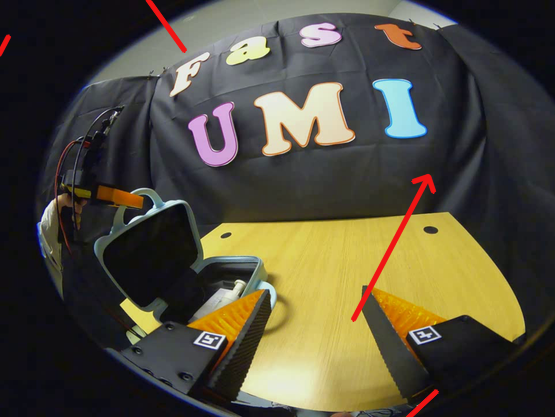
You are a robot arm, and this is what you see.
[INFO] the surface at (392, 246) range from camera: 491 mm
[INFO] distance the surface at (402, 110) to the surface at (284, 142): 511 mm
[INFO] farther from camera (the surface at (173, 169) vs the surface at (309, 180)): the surface at (173, 169)
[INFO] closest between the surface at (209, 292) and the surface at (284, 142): the surface at (209, 292)
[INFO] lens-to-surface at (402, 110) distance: 509 mm
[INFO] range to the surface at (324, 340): 269 mm
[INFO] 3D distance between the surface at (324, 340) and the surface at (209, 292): 356 mm
